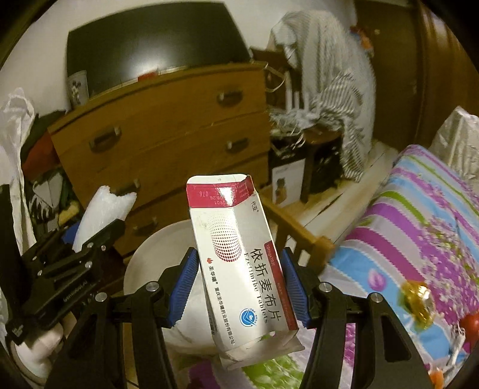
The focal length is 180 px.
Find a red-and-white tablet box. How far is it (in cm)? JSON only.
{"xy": [239, 269], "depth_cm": 10.8}
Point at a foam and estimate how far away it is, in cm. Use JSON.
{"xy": [103, 209], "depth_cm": 15.8}
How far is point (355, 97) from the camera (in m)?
0.908
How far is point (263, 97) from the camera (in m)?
0.643
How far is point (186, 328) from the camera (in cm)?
35.1
